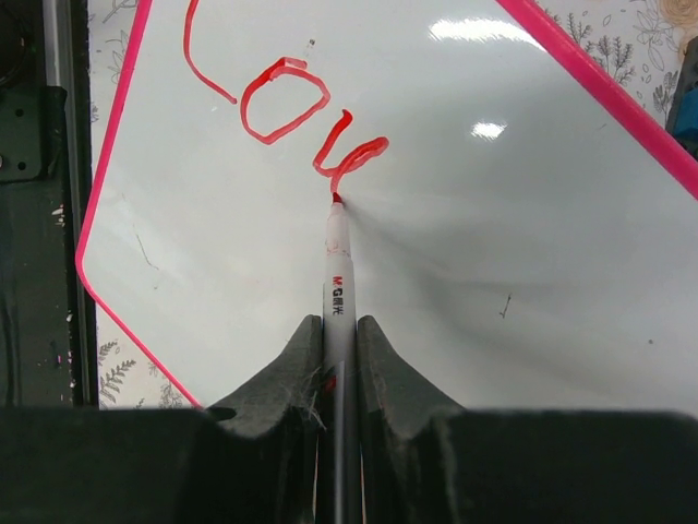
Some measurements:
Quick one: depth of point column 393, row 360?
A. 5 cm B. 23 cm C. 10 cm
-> C. 10 cm
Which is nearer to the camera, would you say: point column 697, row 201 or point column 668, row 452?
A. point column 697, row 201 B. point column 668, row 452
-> B. point column 668, row 452
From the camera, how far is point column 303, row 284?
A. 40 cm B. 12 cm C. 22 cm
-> C. 22 cm
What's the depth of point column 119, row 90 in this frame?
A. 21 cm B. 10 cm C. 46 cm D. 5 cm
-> A. 21 cm
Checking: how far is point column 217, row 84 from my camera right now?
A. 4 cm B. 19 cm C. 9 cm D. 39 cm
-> B. 19 cm
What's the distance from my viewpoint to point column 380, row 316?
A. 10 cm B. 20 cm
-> B. 20 cm
